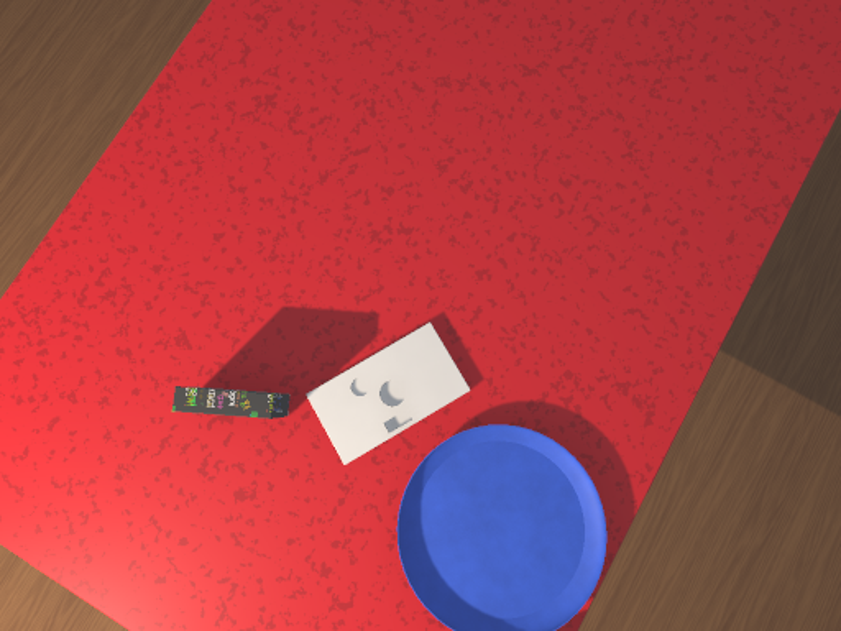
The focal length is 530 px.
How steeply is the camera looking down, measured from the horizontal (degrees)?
81
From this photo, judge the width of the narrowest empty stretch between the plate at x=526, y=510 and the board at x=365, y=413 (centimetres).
3.6
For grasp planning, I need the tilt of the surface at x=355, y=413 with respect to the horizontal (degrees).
0
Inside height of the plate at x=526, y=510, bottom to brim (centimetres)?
1.6
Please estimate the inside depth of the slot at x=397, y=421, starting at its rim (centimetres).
0.8
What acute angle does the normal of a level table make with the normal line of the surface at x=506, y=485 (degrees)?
0
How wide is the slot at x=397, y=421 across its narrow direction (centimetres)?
1.4
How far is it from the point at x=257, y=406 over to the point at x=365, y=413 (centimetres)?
12.8
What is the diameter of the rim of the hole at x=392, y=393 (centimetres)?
3.1
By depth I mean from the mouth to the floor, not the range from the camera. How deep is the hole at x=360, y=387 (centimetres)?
0.3
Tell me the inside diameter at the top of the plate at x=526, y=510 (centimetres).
23.7
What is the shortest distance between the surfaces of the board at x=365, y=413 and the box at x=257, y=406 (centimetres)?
2.1
